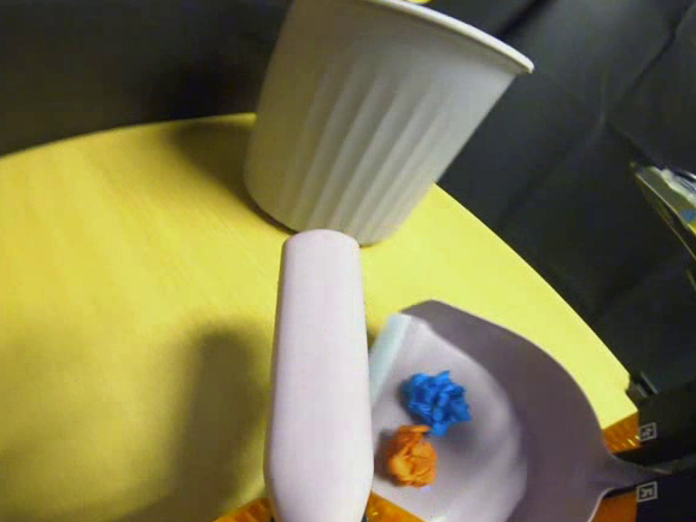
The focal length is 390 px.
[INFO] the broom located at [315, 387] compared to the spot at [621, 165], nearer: the broom located at [315, 387]
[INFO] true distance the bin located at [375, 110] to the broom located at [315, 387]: 16.9 cm
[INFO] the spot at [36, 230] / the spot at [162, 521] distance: 21.7 cm
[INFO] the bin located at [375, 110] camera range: 20.1 cm
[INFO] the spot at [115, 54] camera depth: 22.4 cm
